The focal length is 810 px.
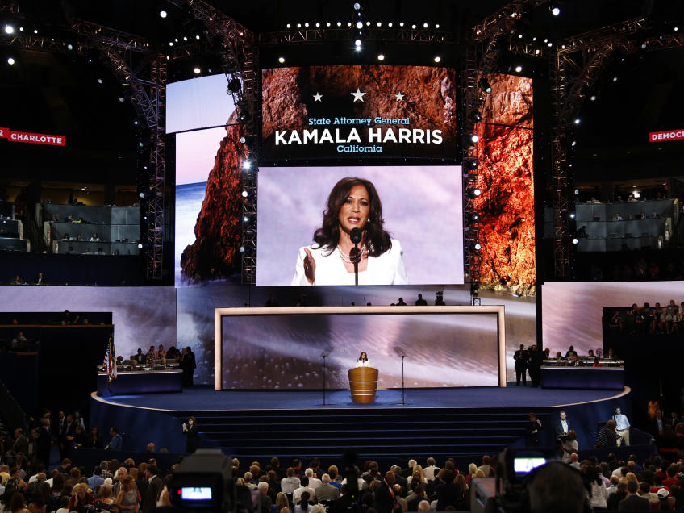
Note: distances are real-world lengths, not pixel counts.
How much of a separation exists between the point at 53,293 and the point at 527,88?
1817 centimetres

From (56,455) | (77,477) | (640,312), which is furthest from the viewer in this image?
(640,312)

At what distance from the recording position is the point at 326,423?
1824 centimetres

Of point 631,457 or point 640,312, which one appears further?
point 640,312

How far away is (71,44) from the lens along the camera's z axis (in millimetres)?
27628

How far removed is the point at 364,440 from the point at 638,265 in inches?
665

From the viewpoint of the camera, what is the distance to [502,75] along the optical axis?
28.6 meters

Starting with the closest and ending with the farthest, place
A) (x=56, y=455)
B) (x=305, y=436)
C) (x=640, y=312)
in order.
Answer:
1. (x=305, y=436)
2. (x=56, y=455)
3. (x=640, y=312)

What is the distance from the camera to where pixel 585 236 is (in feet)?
103

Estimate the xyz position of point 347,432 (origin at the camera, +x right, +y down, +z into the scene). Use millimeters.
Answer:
(117, 3915, 18001)

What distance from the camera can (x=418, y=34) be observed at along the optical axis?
27.2 m

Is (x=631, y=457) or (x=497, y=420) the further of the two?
(x=497, y=420)

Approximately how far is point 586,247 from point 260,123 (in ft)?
45.8

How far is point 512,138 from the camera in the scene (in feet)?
94.6

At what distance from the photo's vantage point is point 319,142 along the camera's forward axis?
27.4 meters

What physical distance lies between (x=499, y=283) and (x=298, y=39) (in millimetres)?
10837

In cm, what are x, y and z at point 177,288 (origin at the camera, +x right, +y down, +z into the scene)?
(-582, 113, 2882)

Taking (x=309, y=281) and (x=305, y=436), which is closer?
(x=305, y=436)

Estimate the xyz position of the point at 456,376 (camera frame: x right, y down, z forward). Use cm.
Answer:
(351, 366, 2471)

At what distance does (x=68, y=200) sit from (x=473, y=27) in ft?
63.8

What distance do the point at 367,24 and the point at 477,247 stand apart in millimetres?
8089

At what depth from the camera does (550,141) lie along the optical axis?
29.1m

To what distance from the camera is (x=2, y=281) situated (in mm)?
29289
